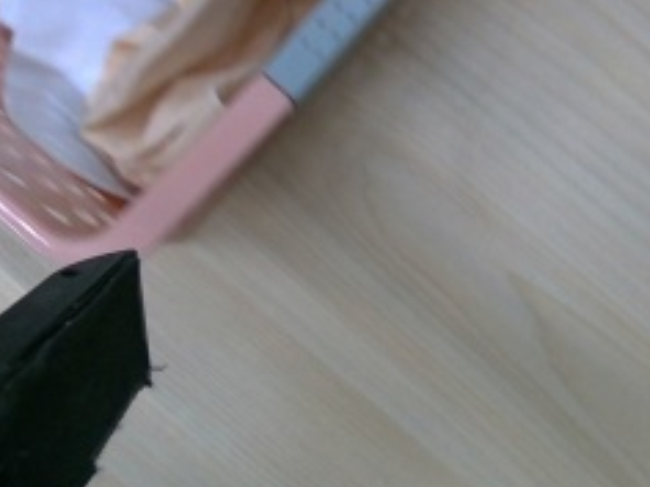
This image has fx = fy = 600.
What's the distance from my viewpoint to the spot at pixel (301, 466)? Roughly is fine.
about 219 mm
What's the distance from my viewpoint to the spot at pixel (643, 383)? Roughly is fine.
about 216 mm
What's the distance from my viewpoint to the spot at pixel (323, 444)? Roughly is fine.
about 219 mm
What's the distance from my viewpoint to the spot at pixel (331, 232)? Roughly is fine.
about 222 mm
